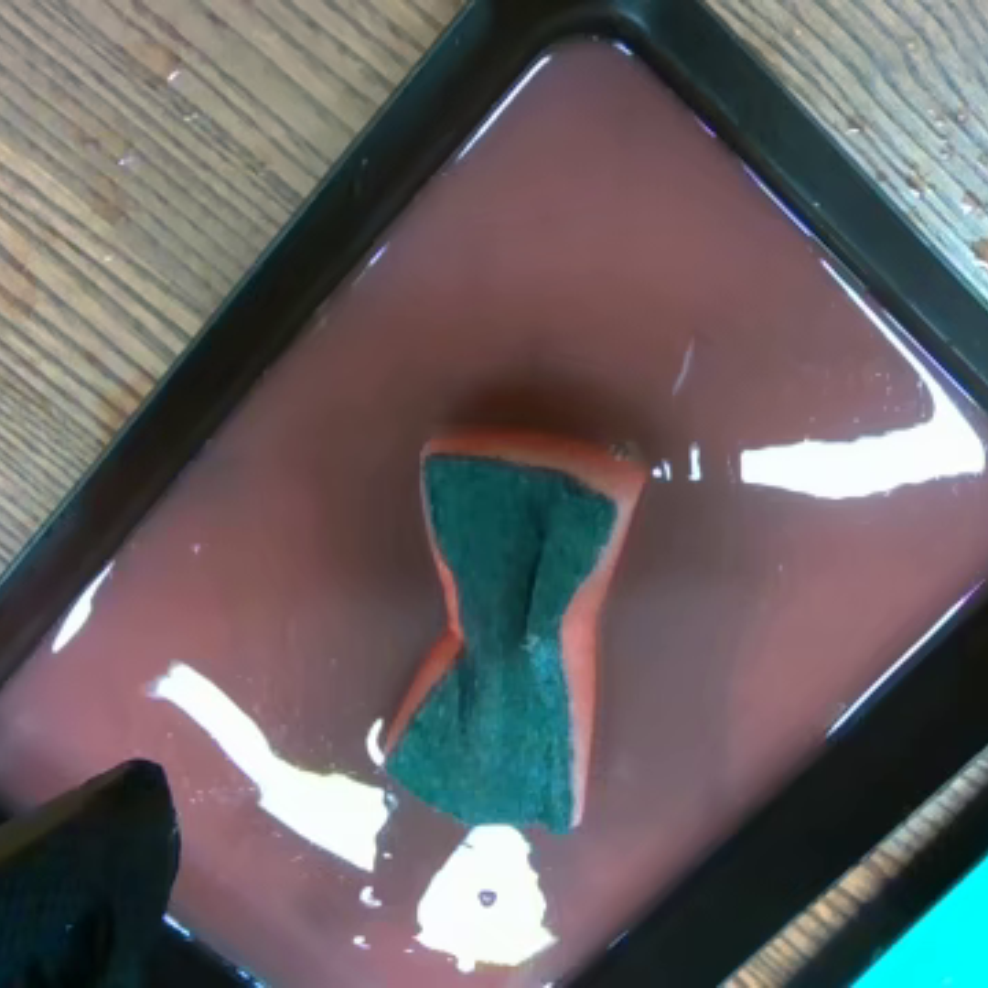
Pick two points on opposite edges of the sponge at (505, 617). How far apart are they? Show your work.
Physical span ≈ 9.6 cm
Edges: (466, 821), (540, 436)
Span in pixels = √((540 - 466)² + (821 - 436)²) = 392 px
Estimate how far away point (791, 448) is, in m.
0.224
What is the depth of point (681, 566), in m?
0.231
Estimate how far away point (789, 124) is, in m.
0.189
